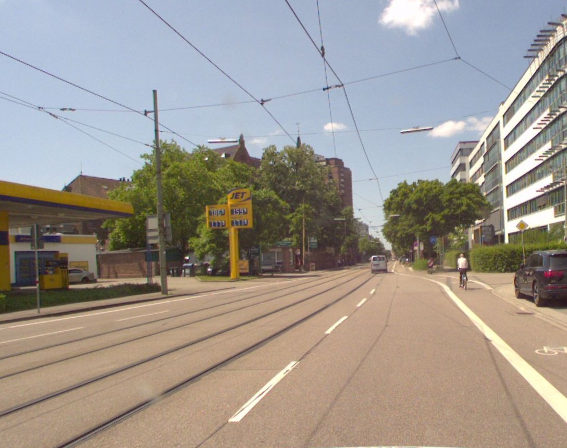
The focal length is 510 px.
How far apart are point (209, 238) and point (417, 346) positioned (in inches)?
1734

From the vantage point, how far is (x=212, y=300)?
73.1 ft

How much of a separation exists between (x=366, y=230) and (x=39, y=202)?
2118 inches

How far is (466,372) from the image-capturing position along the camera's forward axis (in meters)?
6.29

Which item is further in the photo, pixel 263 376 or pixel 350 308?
pixel 350 308

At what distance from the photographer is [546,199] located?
45594 mm

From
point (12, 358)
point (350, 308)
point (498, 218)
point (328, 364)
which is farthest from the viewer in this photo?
point (498, 218)

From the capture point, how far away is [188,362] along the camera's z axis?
820 centimetres

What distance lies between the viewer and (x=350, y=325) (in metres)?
11.4

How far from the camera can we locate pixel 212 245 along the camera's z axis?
5102 cm

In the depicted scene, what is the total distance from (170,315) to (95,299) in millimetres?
11822

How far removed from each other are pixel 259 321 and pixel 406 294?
949 centimetres

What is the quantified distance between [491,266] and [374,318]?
27.1m

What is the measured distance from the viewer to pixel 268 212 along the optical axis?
189ft

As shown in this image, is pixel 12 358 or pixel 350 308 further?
pixel 350 308

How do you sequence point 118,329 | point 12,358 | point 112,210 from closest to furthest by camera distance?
point 12,358, point 118,329, point 112,210

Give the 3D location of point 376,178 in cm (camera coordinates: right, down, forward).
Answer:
(505, -232, 2630)

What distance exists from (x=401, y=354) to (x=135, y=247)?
68.2m

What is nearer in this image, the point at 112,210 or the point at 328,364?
the point at 328,364

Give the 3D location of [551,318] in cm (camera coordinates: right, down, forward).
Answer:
(668, 229, 1148)

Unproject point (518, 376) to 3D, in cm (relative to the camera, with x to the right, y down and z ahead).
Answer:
(307, 195, 603)

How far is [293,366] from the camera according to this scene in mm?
7146

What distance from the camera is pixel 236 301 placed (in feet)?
68.9
